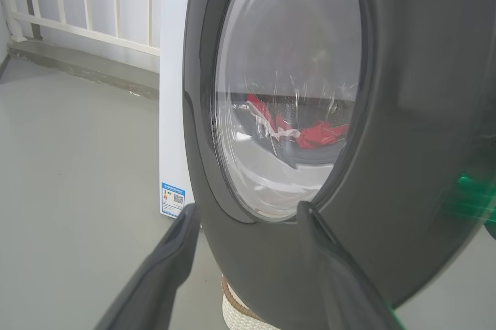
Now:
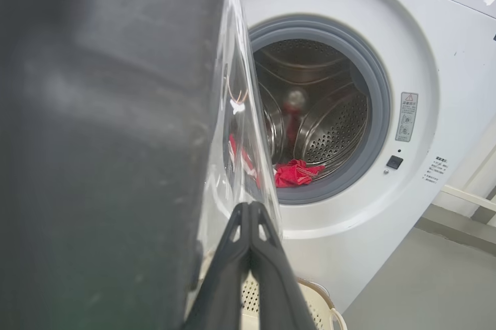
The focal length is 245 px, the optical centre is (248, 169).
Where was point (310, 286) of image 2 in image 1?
hidden
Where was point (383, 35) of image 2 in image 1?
out of view
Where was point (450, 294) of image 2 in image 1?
[478, 258]
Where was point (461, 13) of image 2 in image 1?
out of view
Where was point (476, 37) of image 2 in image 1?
out of view
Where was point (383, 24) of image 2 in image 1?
out of view
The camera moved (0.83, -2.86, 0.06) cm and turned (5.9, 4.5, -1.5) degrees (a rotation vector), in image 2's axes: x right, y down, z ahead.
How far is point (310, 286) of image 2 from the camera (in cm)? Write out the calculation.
Same point in image 1: hidden, so can't triangulate
Estimated depth ≈ 55.0 cm
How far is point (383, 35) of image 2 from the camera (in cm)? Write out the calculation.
Same point in image 1: out of view, so can't triangulate
Estimated depth ≈ 35.3 cm
